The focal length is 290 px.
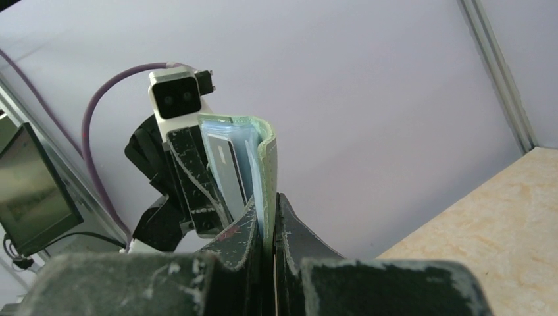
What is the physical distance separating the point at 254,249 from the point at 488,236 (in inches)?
27.61

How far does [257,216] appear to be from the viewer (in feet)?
0.349

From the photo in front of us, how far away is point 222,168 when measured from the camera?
163 mm

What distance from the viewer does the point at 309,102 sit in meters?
0.698

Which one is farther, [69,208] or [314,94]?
[314,94]

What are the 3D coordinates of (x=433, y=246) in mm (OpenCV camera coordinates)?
(359, 201, 657)

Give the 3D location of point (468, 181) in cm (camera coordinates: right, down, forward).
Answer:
(53.1, 6.0, 79.2)

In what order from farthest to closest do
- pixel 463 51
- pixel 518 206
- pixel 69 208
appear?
1. pixel 463 51
2. pixel 518 206
3. pixel 69 208

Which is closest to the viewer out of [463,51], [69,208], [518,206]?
[69,208]

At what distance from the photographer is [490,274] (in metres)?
0.524

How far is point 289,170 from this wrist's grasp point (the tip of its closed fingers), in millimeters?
572

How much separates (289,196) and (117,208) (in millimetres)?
414

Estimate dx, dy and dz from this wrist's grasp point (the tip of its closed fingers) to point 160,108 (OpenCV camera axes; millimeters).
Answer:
(-108, -69, 119)

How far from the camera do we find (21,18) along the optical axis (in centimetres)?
58.1

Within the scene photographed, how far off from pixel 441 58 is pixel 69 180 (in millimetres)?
947

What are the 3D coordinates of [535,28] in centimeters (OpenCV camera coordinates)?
(55.6, -28.4, 61.1)

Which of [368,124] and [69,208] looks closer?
[69,208]

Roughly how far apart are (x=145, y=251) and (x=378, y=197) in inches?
23.36

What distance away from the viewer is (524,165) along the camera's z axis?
0.716 meters

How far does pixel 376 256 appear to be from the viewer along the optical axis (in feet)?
2.608

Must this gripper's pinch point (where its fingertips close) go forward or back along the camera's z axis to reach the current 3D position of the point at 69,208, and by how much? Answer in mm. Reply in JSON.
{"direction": "forward", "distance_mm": 361}

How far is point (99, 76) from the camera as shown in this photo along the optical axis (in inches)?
24.31

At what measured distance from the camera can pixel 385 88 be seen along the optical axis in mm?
719

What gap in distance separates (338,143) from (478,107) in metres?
0.404

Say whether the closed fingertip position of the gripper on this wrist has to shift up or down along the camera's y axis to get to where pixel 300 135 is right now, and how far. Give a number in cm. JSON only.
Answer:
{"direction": "up", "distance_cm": 8.2}

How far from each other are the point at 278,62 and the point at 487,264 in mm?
606
